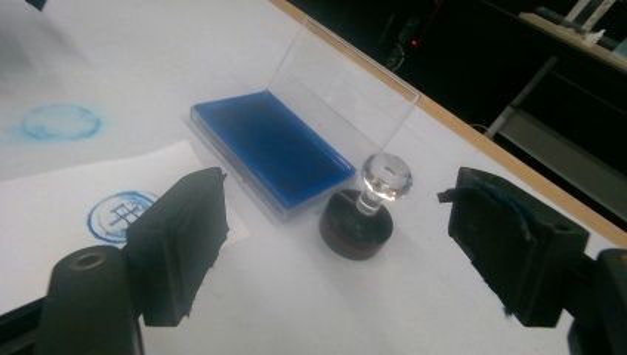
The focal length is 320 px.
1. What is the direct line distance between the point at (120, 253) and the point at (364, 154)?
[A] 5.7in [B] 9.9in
[B] 9.9in
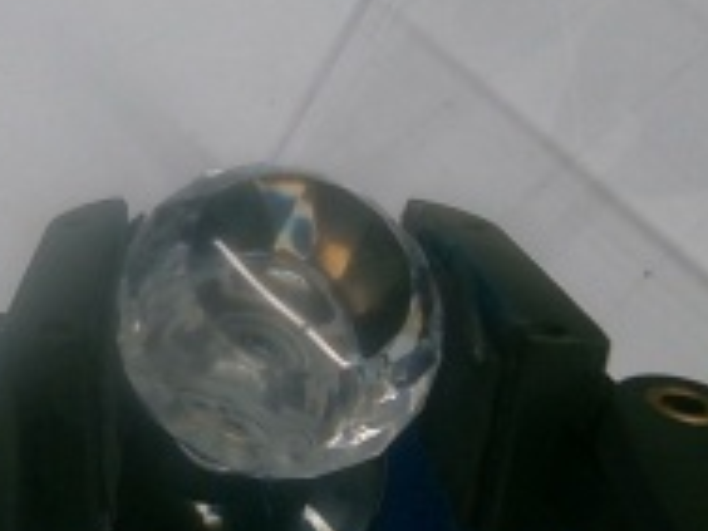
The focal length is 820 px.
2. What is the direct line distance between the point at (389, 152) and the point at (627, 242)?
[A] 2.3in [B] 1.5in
[A] 2.3in
